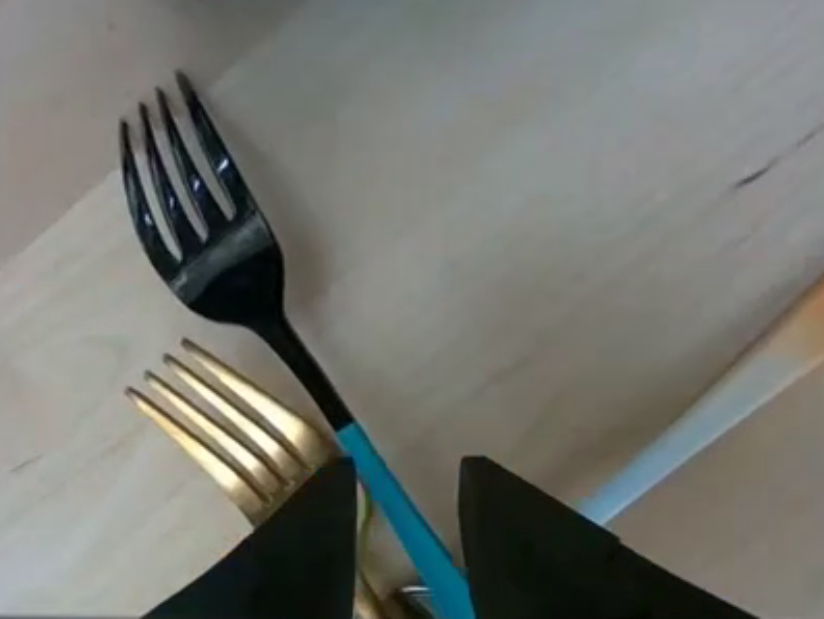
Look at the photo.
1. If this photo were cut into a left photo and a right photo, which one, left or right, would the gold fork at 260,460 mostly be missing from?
right
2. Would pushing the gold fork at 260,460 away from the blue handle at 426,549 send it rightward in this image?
no
